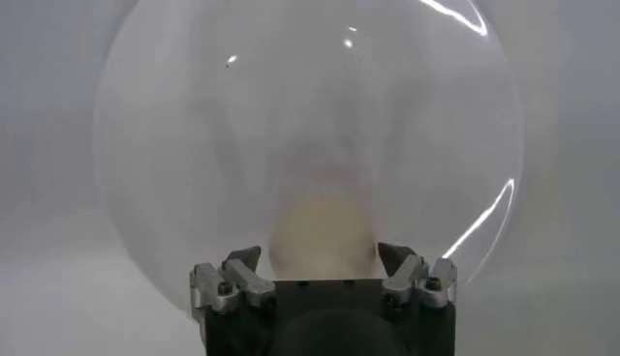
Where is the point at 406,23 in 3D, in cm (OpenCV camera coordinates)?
(7.5, -12.8, 25.3)

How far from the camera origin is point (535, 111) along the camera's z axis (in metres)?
0.268

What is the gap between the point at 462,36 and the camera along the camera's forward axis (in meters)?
0.247

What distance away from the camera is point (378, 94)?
0.842 ft

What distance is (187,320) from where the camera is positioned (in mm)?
251

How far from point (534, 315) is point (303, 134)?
0.244 metres

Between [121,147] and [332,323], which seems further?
[121,147]

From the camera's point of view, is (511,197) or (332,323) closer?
(332,323)

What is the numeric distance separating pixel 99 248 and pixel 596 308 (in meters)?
0.413

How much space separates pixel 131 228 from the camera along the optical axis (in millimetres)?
233

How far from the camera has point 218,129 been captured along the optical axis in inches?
9.84

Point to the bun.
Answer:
(323, 227)

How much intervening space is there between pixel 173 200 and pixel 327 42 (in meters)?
0.173

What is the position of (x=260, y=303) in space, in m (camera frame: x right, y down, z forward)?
(-0.023, 0.053, 0.140)

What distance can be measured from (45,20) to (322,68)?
8.86 inches

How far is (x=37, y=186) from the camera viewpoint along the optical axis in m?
0.250

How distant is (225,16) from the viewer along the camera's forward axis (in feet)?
0.806

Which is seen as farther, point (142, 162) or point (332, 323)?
point (142, 162)

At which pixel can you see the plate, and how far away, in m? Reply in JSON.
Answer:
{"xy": [291, 117], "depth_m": 0.255}
